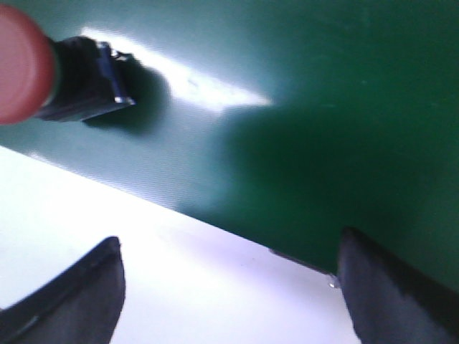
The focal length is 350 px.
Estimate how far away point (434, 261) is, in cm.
18.1
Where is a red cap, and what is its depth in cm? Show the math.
Location: (26, 51)
Endpoints: (27, 15), (27, 118)
Size in pixels = 118 - 15 = 103 px
True size ≈ 3.2 cm
Distance = focal length · true size / size in pixels = 350 · 3.2 / 103 = 10.9 cm
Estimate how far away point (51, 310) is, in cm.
7.3
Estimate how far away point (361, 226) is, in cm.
18.2
